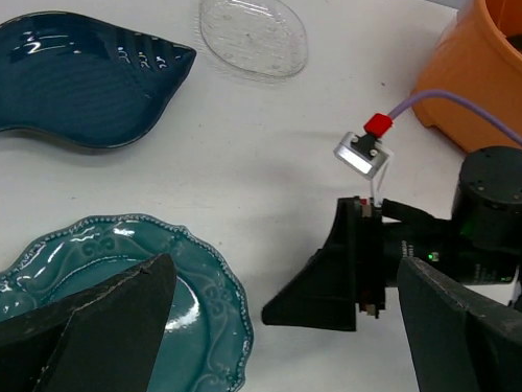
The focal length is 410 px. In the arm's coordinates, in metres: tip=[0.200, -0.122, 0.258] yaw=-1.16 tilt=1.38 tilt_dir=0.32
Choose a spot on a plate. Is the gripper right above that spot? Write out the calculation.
Plate: at (190, 353)
Where the gripper would land: (176, 358)
Error right in the image ≈ 0.011 m
Error up in the image ≈ 0.005 m
Image right, in the arm's axes = (cos(yaw), sin(yaw)) = (cos(-1.16), sin(-1.16)) = (0.399, -0.917)
Image up, in the arm's axes = (-sin(yaw), cos(yaw)) = (0.917, 0.399)
Move = error right × image right + error up × image up = 0.011 × (0.399, -0.917) + 0.005 × (0.917, 0.399) = (0.009, -0.008) m
New position = tip + move = (0.200, -0.122) + (0.009, -0.008) = (0.209, -0.130) m
Length of the move = √(0.009² + (-0.008)²) = 0.012 m
Lined up (within 0.02 m)? 0.012 < 0.02, so yes
